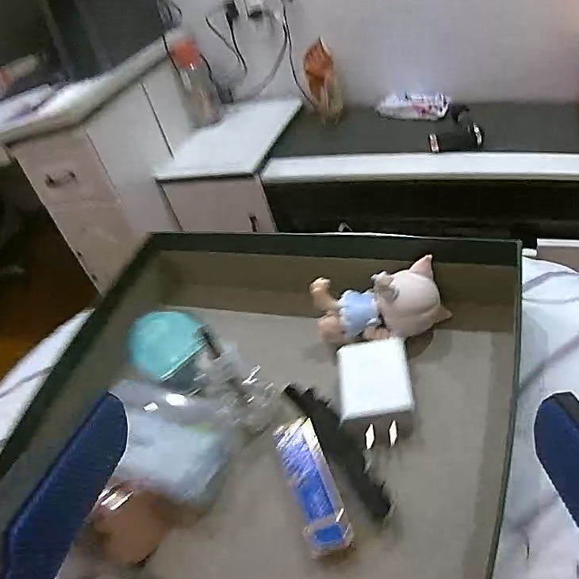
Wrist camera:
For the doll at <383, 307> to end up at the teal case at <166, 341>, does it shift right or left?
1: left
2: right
1
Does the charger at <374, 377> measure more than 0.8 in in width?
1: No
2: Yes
2
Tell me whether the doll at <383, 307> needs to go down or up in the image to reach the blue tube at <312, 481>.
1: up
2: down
2
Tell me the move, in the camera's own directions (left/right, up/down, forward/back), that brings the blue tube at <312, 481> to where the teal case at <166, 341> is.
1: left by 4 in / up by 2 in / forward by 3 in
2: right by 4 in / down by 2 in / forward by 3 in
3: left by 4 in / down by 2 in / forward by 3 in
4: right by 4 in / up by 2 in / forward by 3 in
1
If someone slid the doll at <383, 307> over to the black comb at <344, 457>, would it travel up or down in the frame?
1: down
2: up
1
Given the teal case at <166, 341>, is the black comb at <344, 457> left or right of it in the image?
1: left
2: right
2
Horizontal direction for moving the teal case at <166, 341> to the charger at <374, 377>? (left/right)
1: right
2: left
1
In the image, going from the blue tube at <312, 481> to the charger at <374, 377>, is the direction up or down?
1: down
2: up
2
